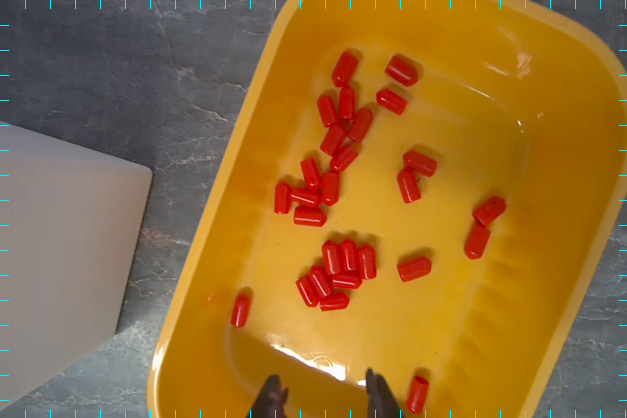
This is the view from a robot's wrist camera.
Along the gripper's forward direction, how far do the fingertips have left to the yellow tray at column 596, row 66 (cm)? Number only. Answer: 9.6
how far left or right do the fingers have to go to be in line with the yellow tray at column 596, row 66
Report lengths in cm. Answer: right by 11.8
